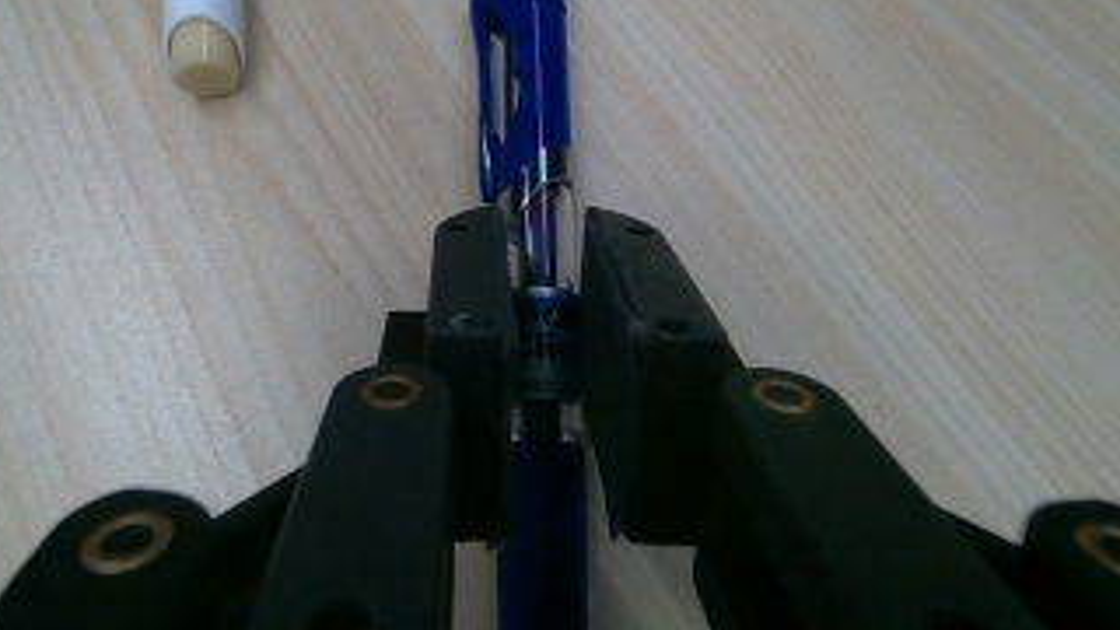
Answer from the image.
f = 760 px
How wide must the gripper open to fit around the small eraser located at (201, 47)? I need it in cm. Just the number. 1.1
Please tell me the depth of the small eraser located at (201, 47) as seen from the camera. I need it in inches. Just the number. 4.7
